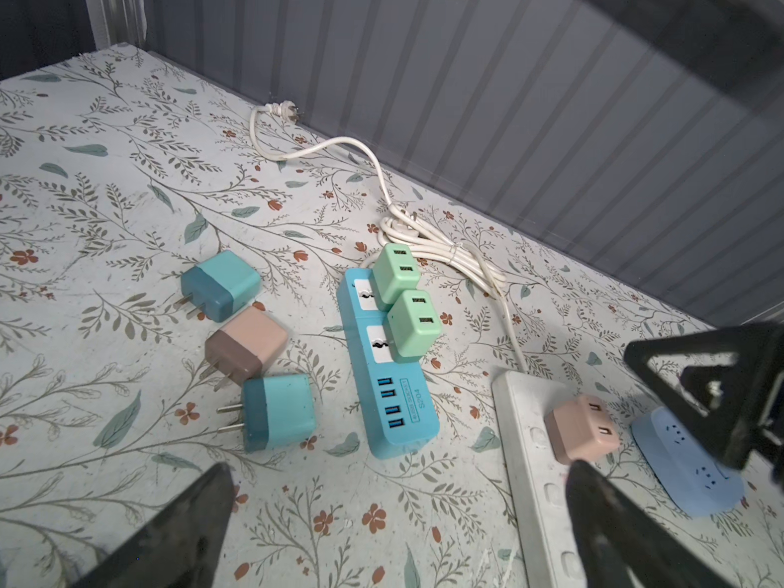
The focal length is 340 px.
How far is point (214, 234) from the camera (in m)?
0.326
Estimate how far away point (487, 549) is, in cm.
25.1
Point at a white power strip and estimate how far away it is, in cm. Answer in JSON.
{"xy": [529, 396], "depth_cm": 31.8}
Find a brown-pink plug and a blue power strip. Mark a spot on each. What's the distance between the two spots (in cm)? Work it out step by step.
Brown-pink plug: pixel (579, 425), depth ≈ 26.9 cm
Blue power strip: pixel (396, 404), depth ≈ 25.9 cm
Offset in the image plane ≈ 14.8 cm
Depth offset = 26.9 − 25.9 = 1.0 cm
Straight-line distance = √(offset in the image plane² + depth offset²) = √(14.8² + 1.0²) = 14.8 cm
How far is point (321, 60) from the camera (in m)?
0.484
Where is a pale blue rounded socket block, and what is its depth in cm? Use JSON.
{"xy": [705, 487], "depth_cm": 33.7}
